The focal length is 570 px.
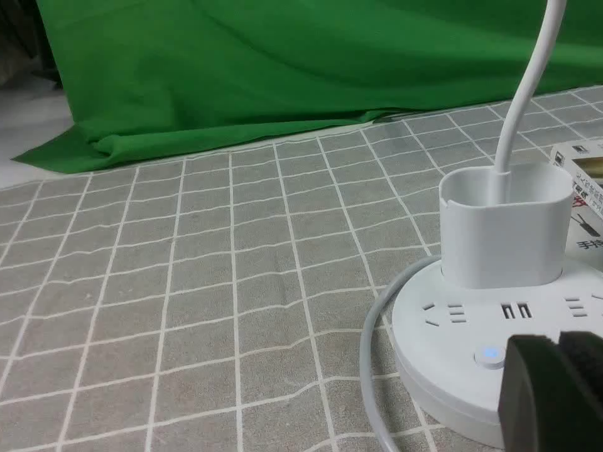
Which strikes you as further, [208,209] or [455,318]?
[208,209]

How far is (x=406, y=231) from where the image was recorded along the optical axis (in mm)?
428

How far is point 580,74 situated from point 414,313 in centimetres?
43.7

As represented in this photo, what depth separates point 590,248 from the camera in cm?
36.8

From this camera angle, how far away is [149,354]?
1.174 ft

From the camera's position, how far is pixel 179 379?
13.22 inches

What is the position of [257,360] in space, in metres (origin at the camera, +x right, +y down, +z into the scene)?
(-0.026, 0.080, 0.338)

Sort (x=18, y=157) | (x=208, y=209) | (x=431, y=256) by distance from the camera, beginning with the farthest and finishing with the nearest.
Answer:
(x=18, y=157) → (x=208, y=209) → (x=431, y=256)

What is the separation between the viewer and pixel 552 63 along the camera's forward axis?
0.598m

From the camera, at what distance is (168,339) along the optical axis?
0.368 m

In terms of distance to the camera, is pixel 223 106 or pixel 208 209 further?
pixel 223 106

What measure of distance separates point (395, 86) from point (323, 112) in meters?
0.084

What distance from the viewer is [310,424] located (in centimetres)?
29.1

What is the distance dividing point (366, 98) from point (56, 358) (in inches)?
16.02

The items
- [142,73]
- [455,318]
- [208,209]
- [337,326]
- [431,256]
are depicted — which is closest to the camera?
[455,318]

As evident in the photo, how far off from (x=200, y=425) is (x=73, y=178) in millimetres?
382

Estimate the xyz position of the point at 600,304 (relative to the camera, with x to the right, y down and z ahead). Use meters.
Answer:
(0.159, 0.042, 0.294)

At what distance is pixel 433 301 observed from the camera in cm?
31.5

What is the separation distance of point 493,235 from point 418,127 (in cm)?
31.0

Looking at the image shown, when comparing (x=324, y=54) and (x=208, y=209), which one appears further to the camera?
(x=324, y=54)

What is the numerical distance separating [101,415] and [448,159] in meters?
0.356

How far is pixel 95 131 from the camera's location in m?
0.631

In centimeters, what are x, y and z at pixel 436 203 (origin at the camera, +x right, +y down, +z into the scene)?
(11.0, -1.9, 45.6)
